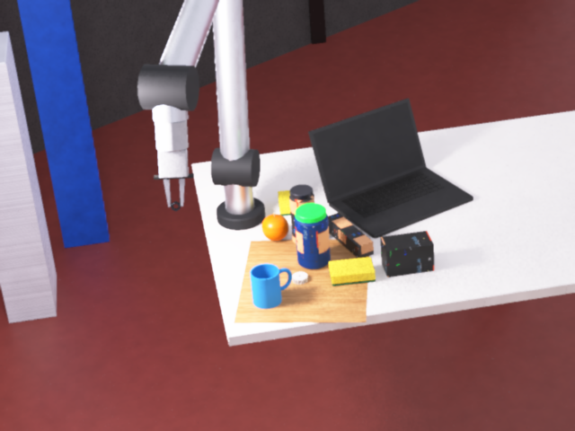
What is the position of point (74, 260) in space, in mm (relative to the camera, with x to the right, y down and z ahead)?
(-811, 172, 4738)

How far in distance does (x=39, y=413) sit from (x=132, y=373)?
33.1cm

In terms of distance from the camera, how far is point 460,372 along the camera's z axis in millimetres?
3982

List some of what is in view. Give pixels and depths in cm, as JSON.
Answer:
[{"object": "laptop", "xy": [381, 171], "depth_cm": 342.2}, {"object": "sponge", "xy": [351, 271], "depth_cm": 301.7}]

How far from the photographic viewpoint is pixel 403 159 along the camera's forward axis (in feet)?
11.327

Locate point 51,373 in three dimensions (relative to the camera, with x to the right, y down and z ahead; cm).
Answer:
(-78.2, 52.3, 413.5)

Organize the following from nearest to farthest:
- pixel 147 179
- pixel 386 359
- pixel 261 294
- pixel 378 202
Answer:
pixel 261 294, pixel 378 202, pixel 386 359, pixel 147 179

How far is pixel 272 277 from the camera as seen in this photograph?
292.2 centimetres

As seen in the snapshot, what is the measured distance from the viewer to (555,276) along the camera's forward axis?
2993 millimetres

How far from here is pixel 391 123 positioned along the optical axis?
343.0 centimetres

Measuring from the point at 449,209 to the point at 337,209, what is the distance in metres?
0.297

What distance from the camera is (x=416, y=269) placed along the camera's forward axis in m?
3.040

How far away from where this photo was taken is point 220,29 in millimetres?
3092

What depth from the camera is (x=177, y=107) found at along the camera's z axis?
105.89 inches

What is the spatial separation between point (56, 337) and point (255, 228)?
1309mm

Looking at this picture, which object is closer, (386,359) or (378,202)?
(378,202)

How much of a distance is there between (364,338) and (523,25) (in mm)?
2805

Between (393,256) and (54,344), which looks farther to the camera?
(54,344)
